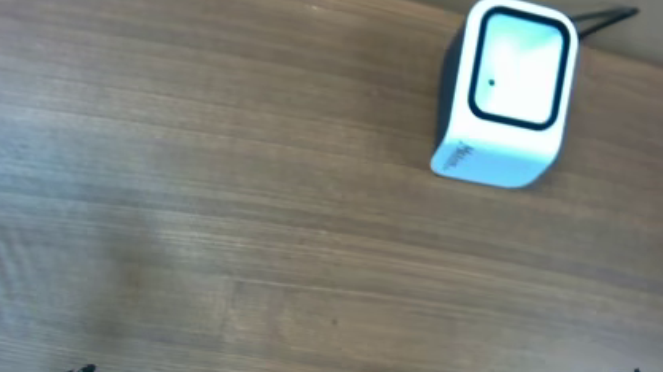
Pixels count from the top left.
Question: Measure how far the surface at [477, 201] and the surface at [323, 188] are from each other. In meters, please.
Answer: 0.129 meters

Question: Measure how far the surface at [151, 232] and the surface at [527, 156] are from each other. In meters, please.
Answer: 0.283 meters

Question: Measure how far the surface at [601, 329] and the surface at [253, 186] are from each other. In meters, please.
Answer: 0.303 meters

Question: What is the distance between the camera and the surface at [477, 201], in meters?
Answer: 0.427 meters

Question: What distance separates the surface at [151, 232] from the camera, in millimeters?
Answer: 376 millimeters

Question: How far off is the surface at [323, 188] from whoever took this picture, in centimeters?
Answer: 40.9 centimeters

